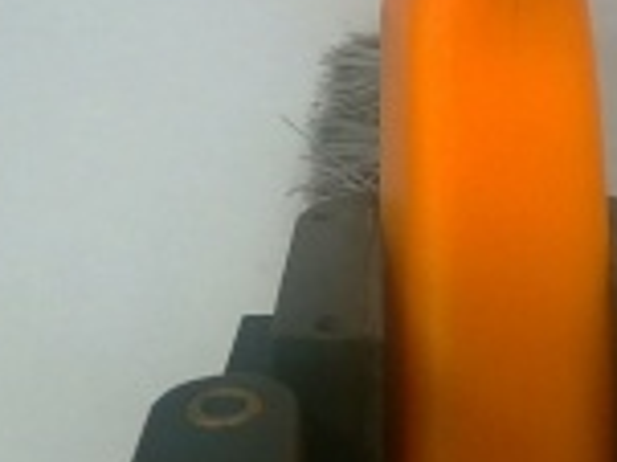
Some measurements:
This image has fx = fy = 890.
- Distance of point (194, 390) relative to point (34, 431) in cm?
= 10.3
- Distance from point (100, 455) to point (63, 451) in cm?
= 0.8
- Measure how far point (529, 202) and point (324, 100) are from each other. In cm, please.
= 8.3
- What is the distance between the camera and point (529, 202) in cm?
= 8.7
